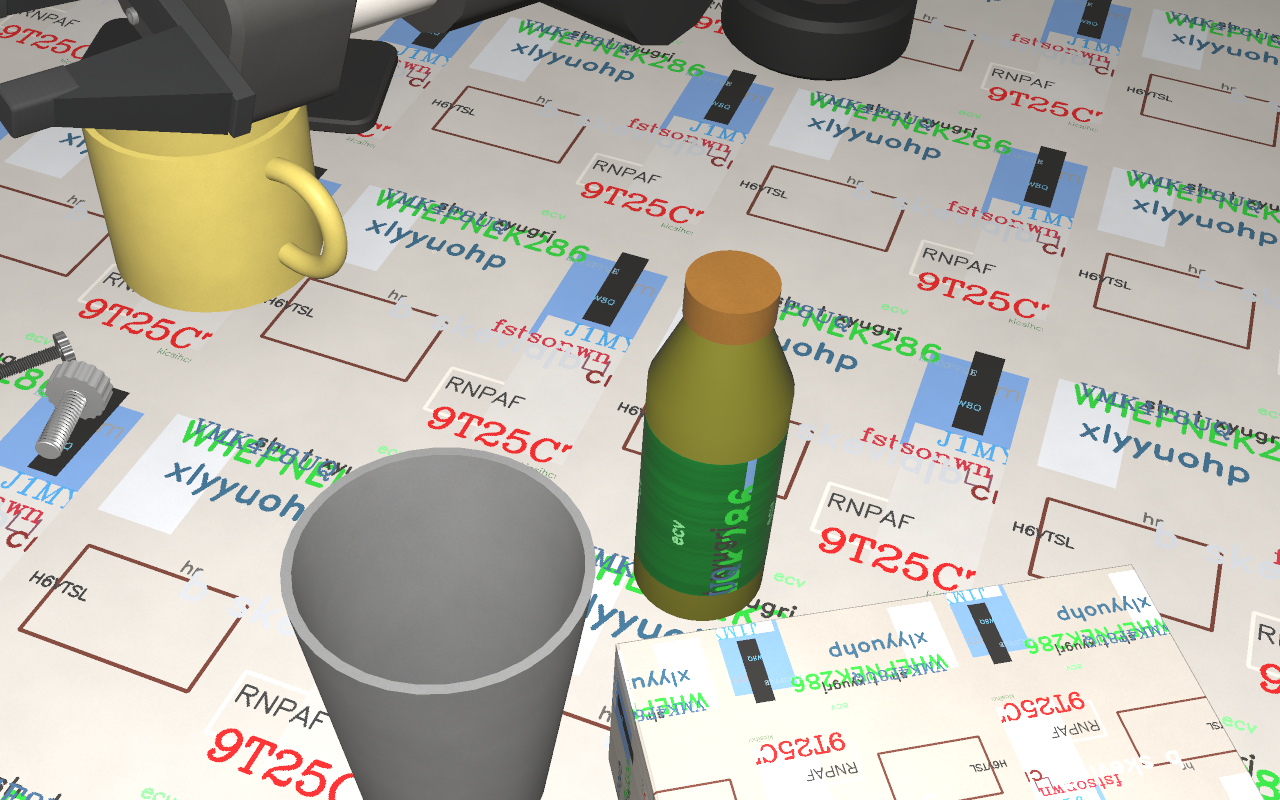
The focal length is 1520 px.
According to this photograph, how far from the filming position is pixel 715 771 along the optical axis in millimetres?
433

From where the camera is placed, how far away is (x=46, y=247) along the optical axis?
68.0 centimetres

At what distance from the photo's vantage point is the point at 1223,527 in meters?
0.598

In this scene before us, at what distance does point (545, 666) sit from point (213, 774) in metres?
0.155

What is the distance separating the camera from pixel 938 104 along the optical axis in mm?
795

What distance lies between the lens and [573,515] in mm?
440

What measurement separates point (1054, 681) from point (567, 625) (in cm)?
15.5

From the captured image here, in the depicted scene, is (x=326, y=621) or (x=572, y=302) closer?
(x=326, y=621)

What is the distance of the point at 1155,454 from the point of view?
62.4 cm

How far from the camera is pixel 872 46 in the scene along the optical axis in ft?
2.601

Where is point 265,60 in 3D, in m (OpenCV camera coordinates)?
(-0.101, -0.092, 0.410)

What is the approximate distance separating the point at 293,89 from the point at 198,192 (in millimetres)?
198

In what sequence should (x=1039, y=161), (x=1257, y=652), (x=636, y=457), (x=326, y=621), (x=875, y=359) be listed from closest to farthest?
(x=326, y=621) → (x=1257, y=652) → (x=636, y=457) → (x=875, y=359) → (x=1039, y=161)

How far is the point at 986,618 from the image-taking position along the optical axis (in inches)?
18.76

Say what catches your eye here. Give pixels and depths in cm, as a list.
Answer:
- cup (442,612): 49.6 cm
- bottle (713,442): 48.6 cm

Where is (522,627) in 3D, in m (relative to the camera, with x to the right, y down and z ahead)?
(-0.038, 0.073, 0.489)

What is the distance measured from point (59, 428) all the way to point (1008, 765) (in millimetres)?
371

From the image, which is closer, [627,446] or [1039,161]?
[627,446]
